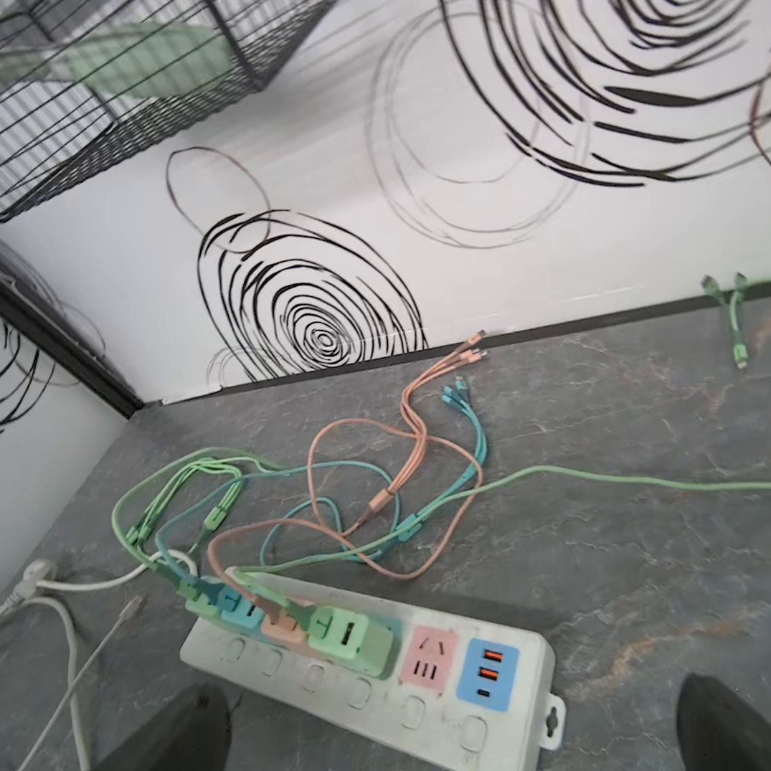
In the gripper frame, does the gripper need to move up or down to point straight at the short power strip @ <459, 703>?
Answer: down
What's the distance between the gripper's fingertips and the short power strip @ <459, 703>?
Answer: 21.9cm
